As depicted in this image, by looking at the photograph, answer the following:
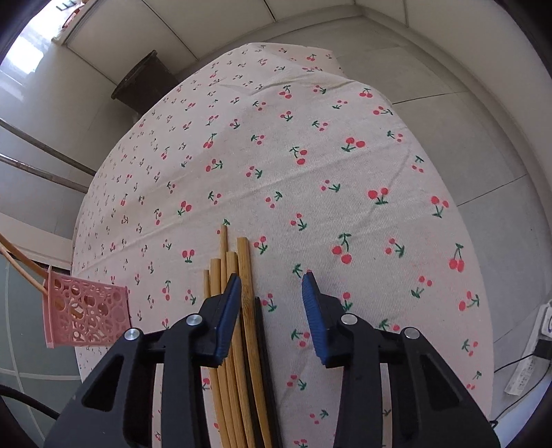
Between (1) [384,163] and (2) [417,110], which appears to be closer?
(1) [384,163]

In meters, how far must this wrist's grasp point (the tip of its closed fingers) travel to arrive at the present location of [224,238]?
0.053

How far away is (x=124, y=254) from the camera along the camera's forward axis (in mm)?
212

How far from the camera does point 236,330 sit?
130 mm

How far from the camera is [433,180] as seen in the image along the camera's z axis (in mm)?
108

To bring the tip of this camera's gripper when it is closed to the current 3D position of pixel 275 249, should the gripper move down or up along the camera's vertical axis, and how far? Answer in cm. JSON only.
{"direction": "up", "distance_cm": 2.2}

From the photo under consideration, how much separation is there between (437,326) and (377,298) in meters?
0.044

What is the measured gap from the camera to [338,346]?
61 mm

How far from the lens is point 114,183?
266 millimetres

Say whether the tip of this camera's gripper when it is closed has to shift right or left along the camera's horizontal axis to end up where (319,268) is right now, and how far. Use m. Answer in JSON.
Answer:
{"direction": "right", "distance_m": 0.027}

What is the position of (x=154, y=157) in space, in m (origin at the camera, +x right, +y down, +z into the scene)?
(-0.148, -0.088, 0.226)

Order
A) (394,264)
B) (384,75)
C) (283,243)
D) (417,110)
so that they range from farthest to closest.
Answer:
(384,75) > (417,110) > (283,243) > (394,264)

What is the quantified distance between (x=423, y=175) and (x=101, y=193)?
450 millimetres

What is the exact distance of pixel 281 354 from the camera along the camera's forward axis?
0.385 ft

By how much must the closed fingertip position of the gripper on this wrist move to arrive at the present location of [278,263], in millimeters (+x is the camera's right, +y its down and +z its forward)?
(3, -14, 6)

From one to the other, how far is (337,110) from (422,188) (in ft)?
0.308

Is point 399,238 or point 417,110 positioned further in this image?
point 417,110

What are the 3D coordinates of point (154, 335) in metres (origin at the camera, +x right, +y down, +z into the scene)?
(-0.048, 0.045, 0.070)

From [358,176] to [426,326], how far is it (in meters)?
0.105

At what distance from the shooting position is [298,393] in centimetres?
10.5

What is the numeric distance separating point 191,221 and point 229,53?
0.281m

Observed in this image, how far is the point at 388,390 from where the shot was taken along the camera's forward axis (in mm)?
84

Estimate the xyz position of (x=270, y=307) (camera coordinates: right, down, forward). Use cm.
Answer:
(-0.1, 5.1, 12.9)

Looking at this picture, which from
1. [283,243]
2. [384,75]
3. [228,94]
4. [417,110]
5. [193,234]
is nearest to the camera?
[283,243]

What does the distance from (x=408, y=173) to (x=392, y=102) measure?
1.501ft

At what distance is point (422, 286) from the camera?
3.81 inches
